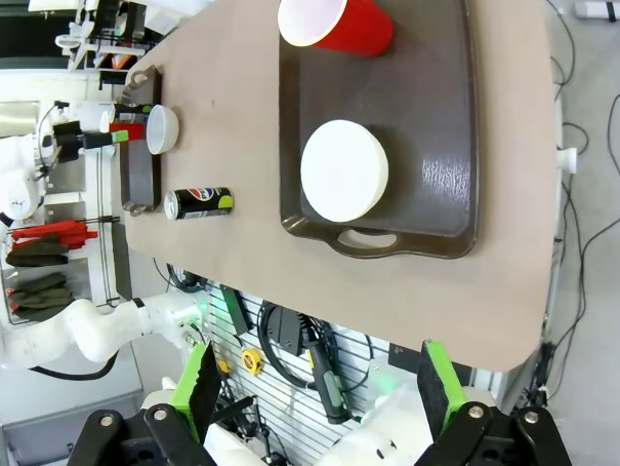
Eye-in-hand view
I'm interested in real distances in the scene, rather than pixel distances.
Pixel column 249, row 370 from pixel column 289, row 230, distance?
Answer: about 0.554 meters
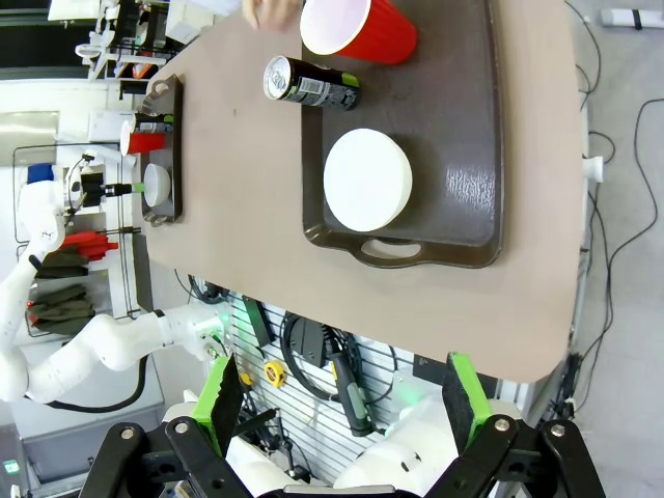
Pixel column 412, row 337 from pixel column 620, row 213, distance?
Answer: about 0.957 meters
